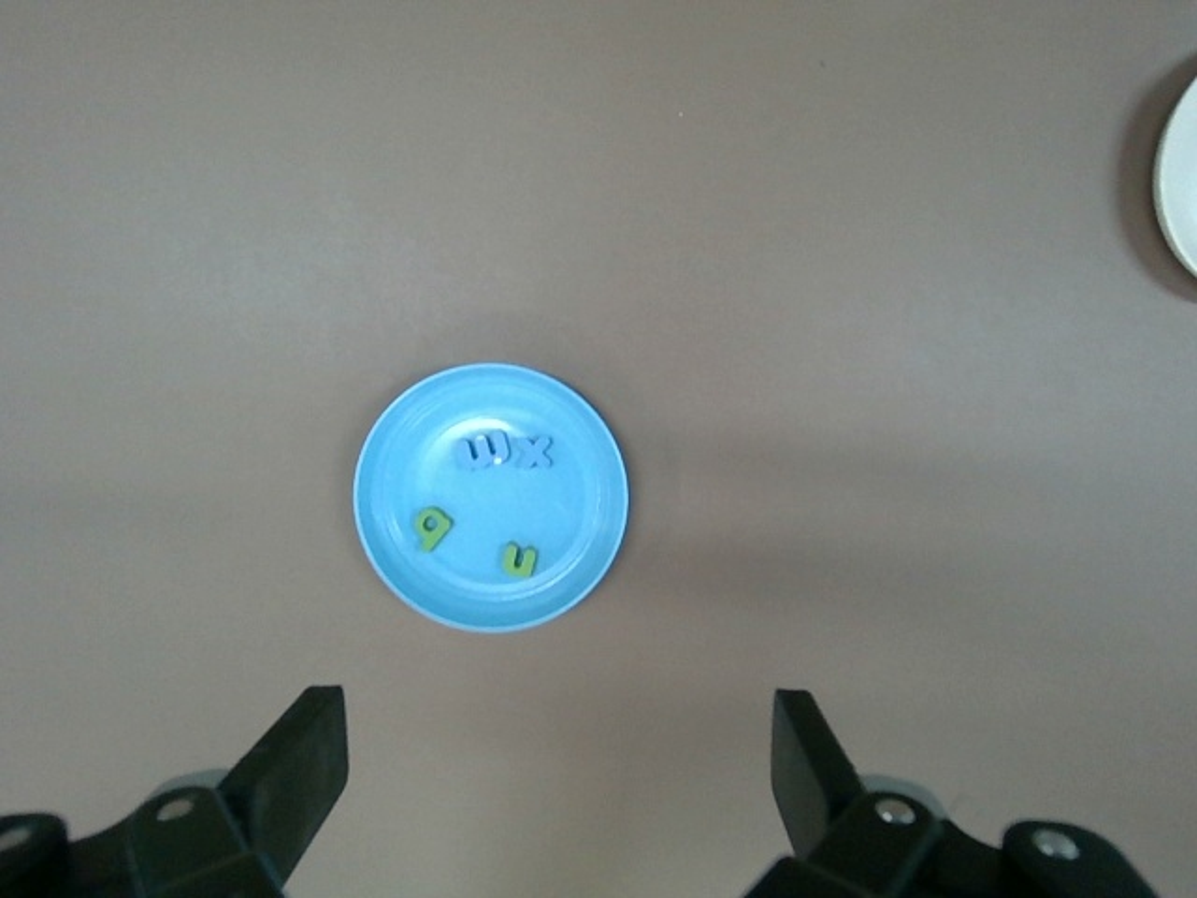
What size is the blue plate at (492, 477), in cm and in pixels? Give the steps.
Real size ≈ 19.8 cm
Edges: (395, 401), (586, 593)
Apparent size = √((586 − 395)² + (593 − 401)²) = 271 px
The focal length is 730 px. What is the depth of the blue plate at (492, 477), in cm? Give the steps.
Distance from the camera = focal length × real size / apparent size = 730 × 19.8 / 271 = 53.3 cm
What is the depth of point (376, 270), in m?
0.528
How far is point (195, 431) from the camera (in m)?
0.536
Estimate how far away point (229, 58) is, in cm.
50.4
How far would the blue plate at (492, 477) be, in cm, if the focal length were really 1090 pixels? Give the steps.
Distance from the camera = focal length × real size / apparent size = 1090 × 19.8 / 271 = 79.6 cm
